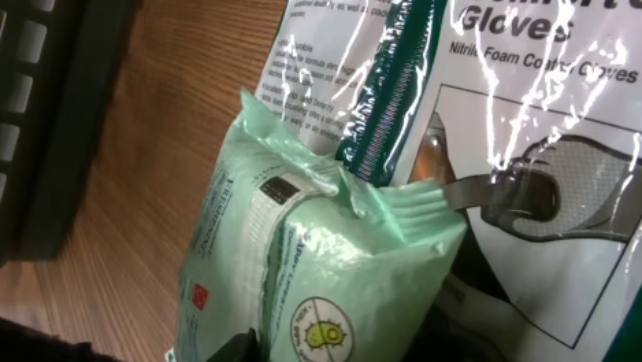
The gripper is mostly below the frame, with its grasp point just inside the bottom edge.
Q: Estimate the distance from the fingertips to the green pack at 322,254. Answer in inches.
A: 1.1 in
